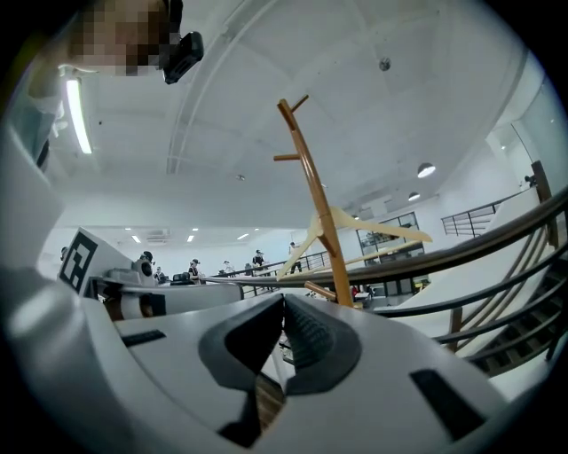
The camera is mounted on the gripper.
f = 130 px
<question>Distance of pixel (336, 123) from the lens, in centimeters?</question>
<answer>roughly 239.1 centimeters</answer>
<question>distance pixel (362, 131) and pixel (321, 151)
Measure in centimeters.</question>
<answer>roughly 113.9 centimeters</answer>
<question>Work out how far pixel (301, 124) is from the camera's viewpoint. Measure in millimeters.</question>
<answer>roughly 2361 millimeters</answer>
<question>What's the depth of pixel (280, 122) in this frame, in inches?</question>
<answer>roughly 87.7 inches</answer>
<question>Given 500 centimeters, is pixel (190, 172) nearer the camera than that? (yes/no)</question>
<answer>yes</answer>
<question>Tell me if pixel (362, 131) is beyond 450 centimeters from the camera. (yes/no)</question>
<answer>no</answer>
